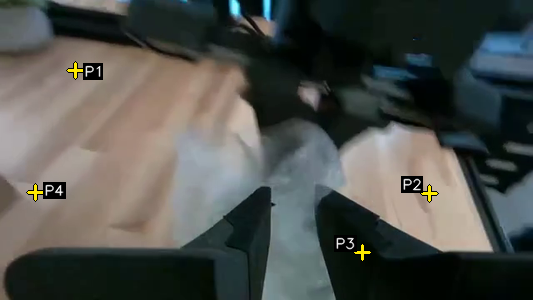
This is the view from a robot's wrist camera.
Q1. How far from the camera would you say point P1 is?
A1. 427 mm

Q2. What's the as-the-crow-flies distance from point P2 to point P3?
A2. 274 mm

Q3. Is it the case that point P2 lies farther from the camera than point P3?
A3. Yep

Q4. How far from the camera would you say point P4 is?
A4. 272 mm

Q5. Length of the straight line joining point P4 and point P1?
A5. 243 mm

